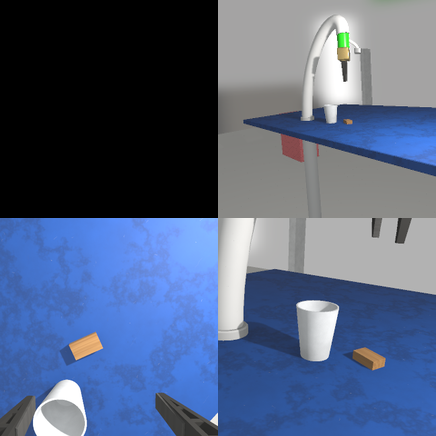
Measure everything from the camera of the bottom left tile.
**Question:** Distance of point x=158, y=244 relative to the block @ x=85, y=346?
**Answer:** 9.1 inches.

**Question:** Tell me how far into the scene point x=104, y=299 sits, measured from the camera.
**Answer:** 14.5 inches.

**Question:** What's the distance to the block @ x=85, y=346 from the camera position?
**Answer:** 14.0 inches.

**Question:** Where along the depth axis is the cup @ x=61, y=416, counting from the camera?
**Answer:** 13.5 inches.

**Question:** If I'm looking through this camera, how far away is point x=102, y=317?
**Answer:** 14.6 inches.

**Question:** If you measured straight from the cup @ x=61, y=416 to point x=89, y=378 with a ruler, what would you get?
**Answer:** 3.4 inches.

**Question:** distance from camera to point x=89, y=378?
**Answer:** 15.0 inches.

